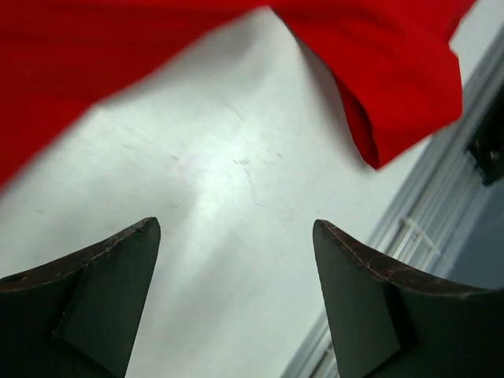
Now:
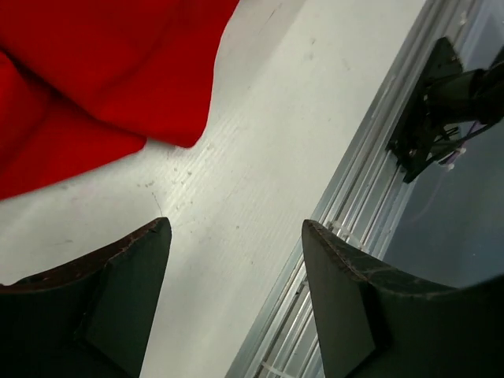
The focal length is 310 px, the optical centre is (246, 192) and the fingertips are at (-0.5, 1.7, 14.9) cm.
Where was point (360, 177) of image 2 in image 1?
[436, 176]
